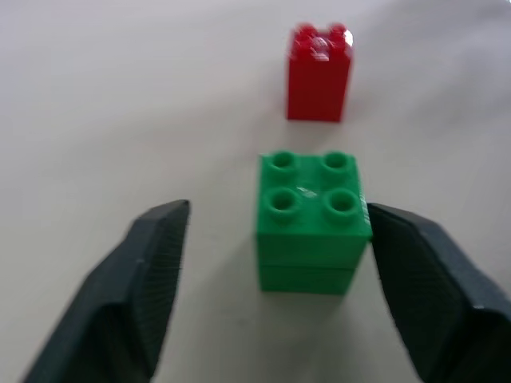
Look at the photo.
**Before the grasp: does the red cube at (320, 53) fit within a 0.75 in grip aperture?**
No.

